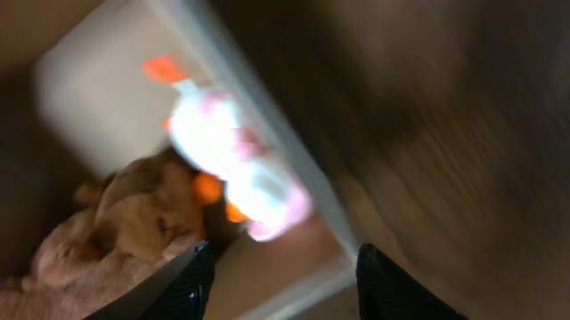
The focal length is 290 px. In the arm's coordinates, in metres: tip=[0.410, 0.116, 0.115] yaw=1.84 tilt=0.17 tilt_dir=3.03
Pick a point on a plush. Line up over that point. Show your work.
Plush: pixel (125, 221)
Spot straight below the gripper: (272, 161)
Error right in the image ≈ -0.081 m
Error up in the image ≈ -0.016 m
Image right, in the arm's axes = (cos(yaw), sin(yaw)) = (cos(1.84), sin(1.84)) = (-0.266, 0.964)
Image up, in the arm's axes = (-sin(yaw), cos(yaw)) = (-0.964, -0.266)
Move = error right * image right + error up * image up = -0.081 * (-0.266, 0.964) + (-0.016) * (-0.964, -0.266) = (0.037, -0.074) m
Goal = tip + move = (0.410, 0.116) + (0.037, -0.074) = (0.447, 0.042) m
Length of the move = sqrt(0.037^2 + (-0.074)^2) = 0.083 m
Lined up before the move (within 0.02 m)? 0.083 >= 0.02, so no
